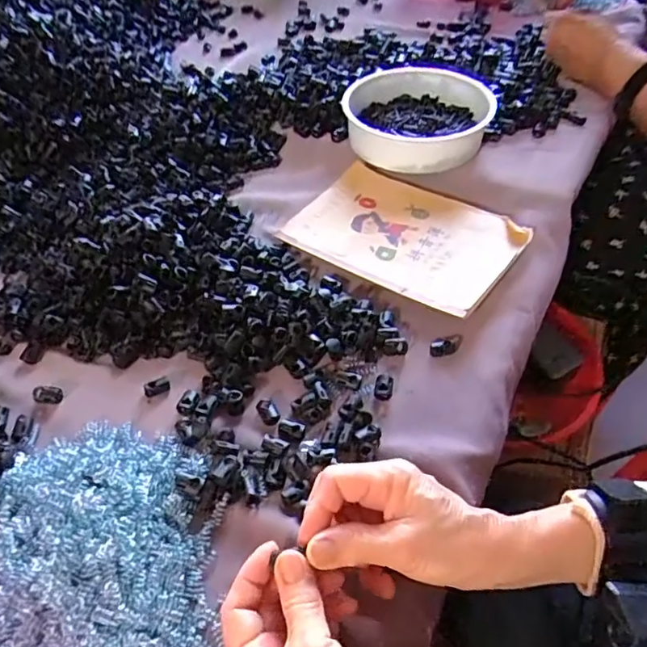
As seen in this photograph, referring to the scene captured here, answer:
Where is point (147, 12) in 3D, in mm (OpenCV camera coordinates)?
(-268, -470, 859)

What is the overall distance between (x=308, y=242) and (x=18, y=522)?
33.9cm

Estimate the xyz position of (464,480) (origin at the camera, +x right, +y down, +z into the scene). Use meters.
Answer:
(0.100, 0.112, 0.373)

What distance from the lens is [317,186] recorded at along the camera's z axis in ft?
2.052

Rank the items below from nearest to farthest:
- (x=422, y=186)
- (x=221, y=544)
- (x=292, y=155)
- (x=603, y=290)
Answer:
(x=221, y=544)
(x=422, y=186)
(x=292, y=155)
(x=603, y=290)

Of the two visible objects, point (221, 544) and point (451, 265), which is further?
point (451, 265)

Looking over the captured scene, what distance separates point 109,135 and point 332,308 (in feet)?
1.192

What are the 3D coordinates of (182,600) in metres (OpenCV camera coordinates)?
(-0.085, 0.168, 0.311)

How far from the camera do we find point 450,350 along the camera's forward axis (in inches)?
17.68

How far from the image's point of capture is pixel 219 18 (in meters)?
0.896

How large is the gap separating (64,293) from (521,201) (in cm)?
44.9

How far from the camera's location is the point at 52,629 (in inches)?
11.45

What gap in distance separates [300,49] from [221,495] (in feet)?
2.076

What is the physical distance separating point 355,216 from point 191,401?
26.4 cm

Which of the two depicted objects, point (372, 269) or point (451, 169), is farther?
point (451, 169)

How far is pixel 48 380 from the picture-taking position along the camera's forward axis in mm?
436

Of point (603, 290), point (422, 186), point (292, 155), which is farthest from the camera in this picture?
point (603, 290)

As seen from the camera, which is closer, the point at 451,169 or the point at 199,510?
the point at 199,510

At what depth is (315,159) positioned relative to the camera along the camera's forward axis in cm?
65.3

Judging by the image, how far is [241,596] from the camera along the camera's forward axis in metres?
0.280

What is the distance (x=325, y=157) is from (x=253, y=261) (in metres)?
0.223

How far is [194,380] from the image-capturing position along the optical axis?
0.433 m

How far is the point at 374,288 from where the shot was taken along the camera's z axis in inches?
19.64
